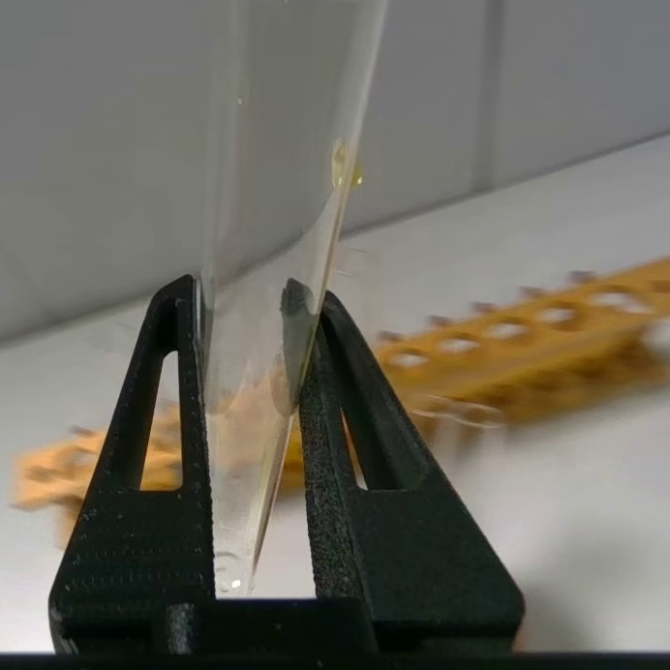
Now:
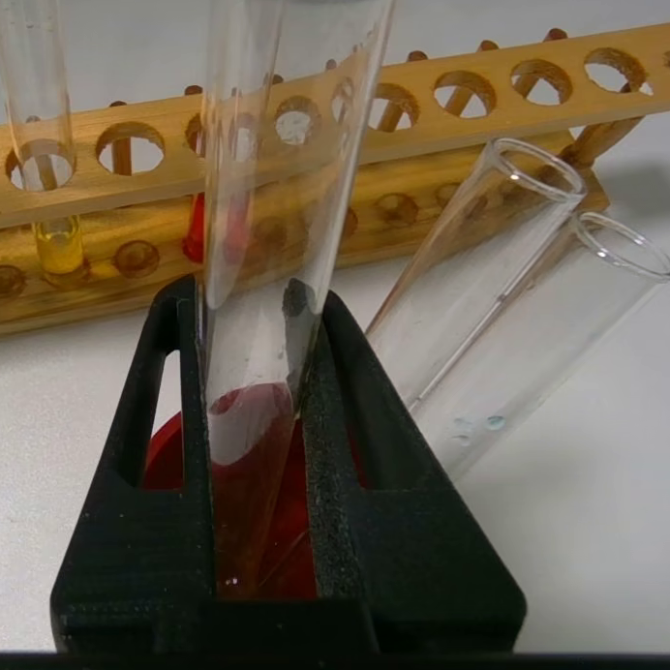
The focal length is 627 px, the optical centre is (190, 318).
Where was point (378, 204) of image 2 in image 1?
[483, 394]
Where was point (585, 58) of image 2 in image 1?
[593, 295]
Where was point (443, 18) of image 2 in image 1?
[524, 244]
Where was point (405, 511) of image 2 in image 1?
on the gripper
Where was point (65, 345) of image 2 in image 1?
[280, 508]
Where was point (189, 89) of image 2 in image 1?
hidden
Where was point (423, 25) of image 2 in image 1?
[509, 252]
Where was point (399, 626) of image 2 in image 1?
on the gripper
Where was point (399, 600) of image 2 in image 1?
on the gripper
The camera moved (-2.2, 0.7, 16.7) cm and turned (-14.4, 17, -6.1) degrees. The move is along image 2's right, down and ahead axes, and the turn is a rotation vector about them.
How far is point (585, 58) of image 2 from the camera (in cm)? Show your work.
Same point in image 1: (593, 295)
Lens distortion: small
With the camera's turn undone = (593, 295) rotated by (14.4, -17, 6.1) degrees = (382, 175)
Parallax in x = 382 - 585 = -203 px
Pixels from centre = 382 - 190 = 192 px
Depth = (focal length * move right - pixels from centre * move ahead) / parallax = (627 * (-2.2) - 192 * 16.7) / (-203) = (-1379.4 - 3206.4) / (-203) = -4585.8 / (-203) = 22.6 cm
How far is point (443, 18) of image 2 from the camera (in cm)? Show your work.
Same point in image 1: (524, 244)
Lens distortion: small
With the camera's turn undone = (524, 244) rotated by (14.4, -17, 6.1) degrees = (337, 118)
Parallax in x = 337 - 443 = -106 px
Pixels from centre = 337 - 190 = 147 px
Depth = (focal length * move right - pixels from centre * move ahead) / parallax = (627 * (-2.2) - 147 * 16.7) / (-106) = (-1379.4 - 2454.9) / (-106) = -3834.3 / (-106) = 36.2 cm
